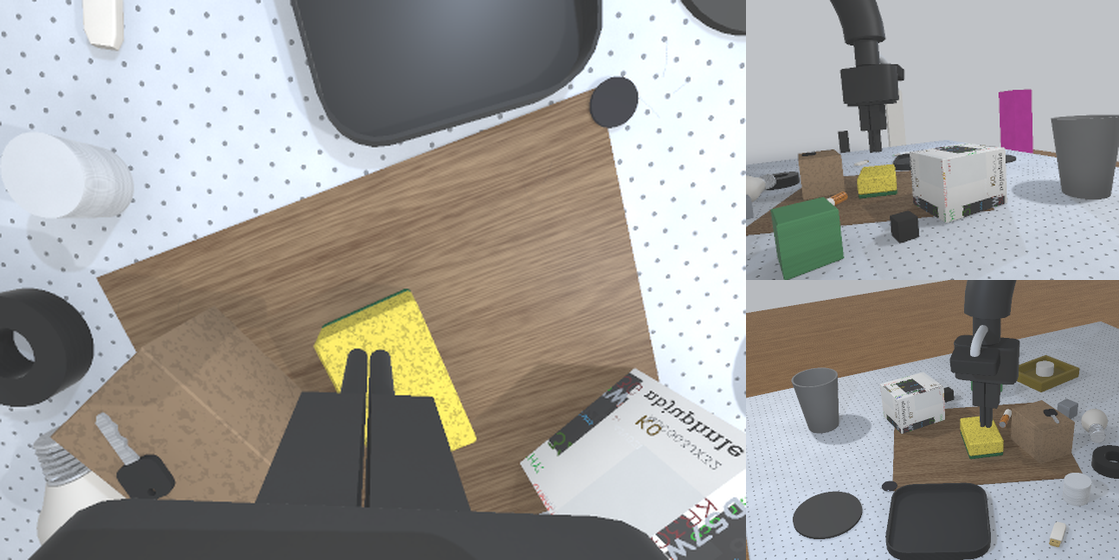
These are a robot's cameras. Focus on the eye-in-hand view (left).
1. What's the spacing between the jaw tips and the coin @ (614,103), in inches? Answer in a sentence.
The coin @ (614,103) is located 7.5 inches from the end effector's fingertips.
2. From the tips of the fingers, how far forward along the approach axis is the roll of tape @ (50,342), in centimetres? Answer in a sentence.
The axial distance from the jaws to the roll of tape @ (50,342) is 4.1 centimetres.
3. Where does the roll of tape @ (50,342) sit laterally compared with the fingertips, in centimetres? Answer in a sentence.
Centering the tool tip on the roll of tape @ (50,342) calls for a sideways translation of 18.4 centimetres to the left.
